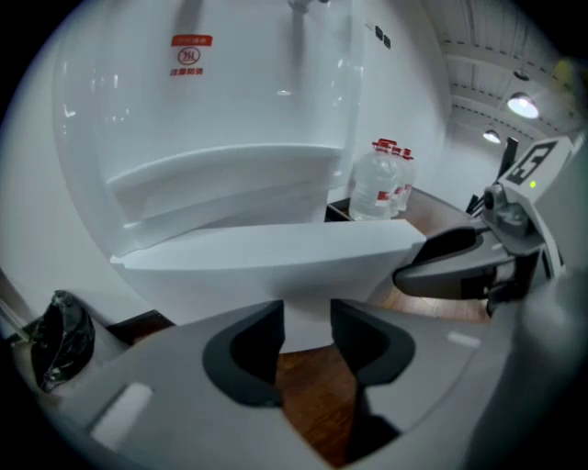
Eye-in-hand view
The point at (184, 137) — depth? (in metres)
Looks like 0.080 metres.
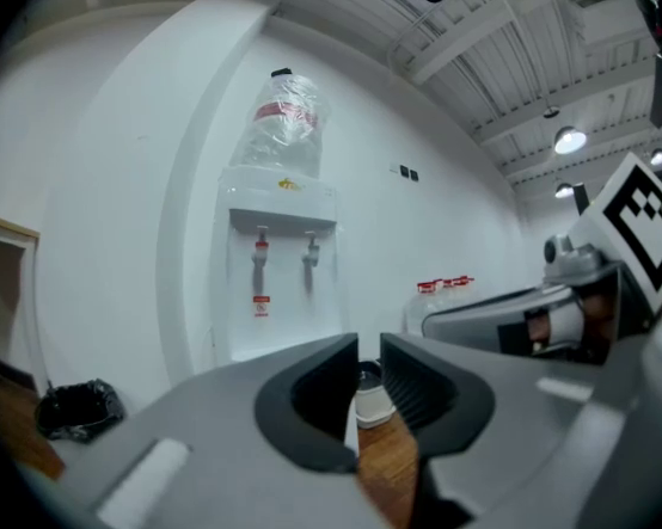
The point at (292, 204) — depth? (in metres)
Looks like 0.376 metres.
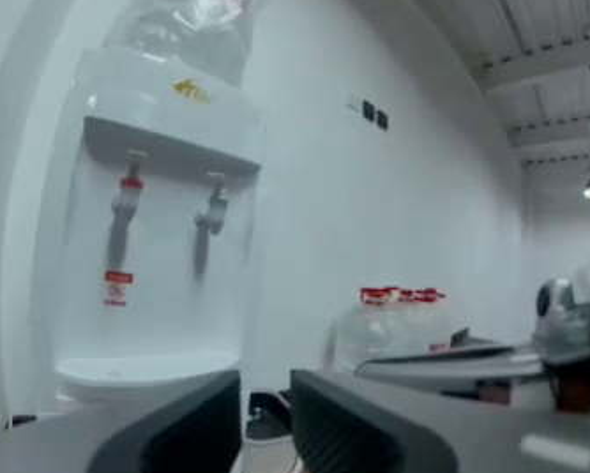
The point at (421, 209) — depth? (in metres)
Looks like 1.594 metres.
